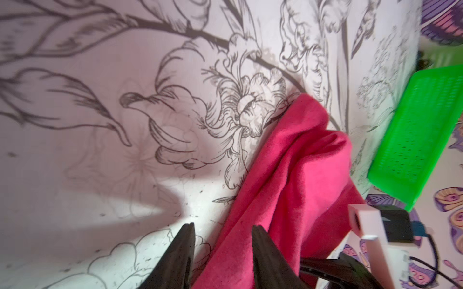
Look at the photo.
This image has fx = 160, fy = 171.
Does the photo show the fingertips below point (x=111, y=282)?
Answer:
No.
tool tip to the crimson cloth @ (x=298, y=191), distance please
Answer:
About 58mm.
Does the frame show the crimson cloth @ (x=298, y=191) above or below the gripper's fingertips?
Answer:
Above.
